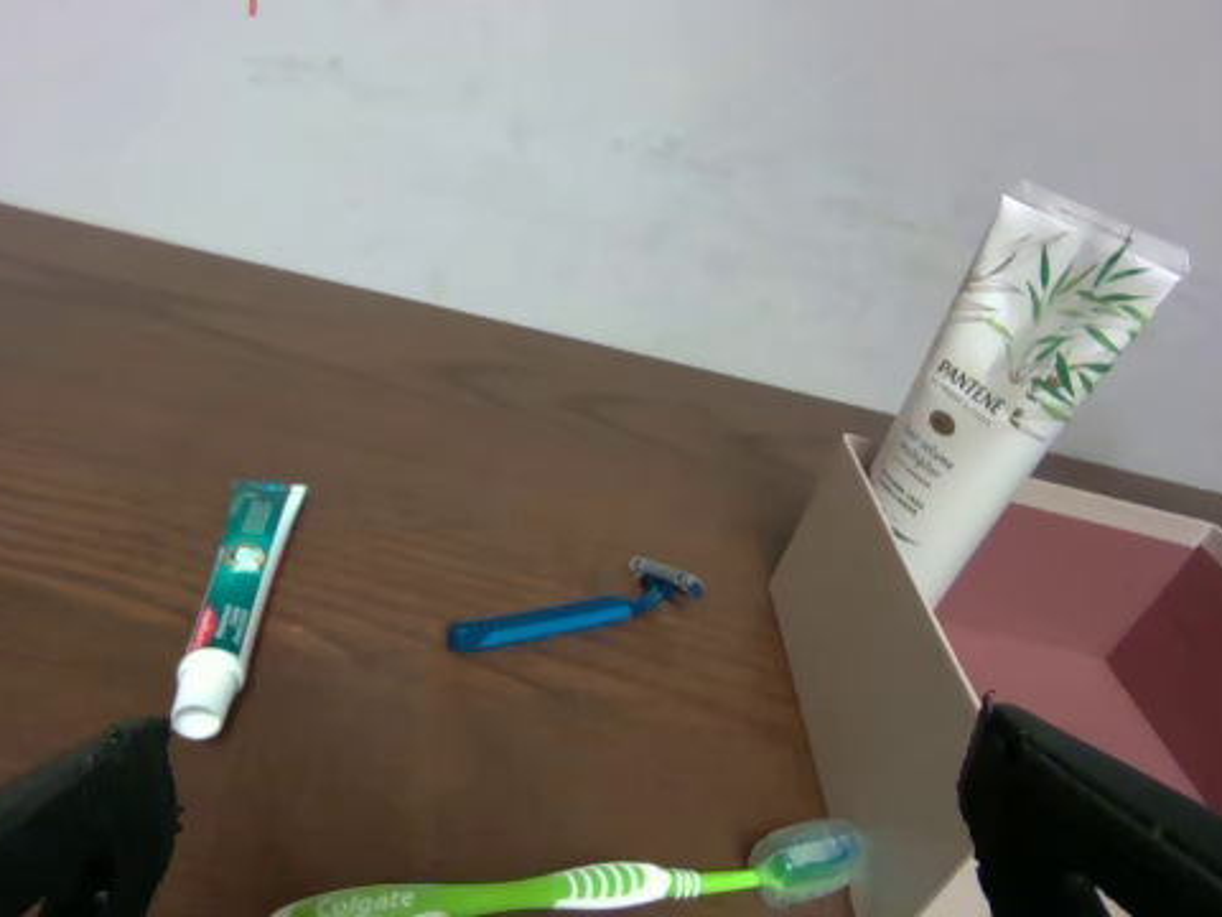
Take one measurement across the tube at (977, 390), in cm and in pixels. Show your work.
Physical size ≈ 12.9 cm
Endpoints: (884, 514), (1106, 219)
Size in pixels = √((1106 - 884)² + (514 - 219)²) = 369 px
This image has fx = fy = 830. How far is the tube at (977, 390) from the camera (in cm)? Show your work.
Distance = focal length × physical size / size in pixels = 830 × 12.9 / 369 = 29.0 cm
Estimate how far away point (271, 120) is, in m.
0.545
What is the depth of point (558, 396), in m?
0.541
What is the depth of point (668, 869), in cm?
26.4
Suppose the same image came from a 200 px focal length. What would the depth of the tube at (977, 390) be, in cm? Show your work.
Distance = focal length × physical size / size in pixels = 200 × 12.9 / 369 = 7.0 cm
